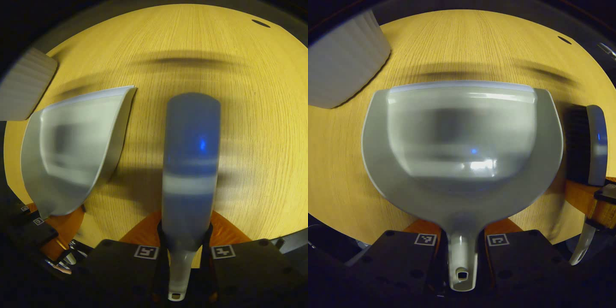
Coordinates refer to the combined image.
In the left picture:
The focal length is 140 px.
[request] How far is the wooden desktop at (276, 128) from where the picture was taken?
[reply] about 3.9 inches
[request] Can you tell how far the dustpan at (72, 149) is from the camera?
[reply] about 6.5 inches
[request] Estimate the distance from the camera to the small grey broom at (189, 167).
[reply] about 3.0 inches
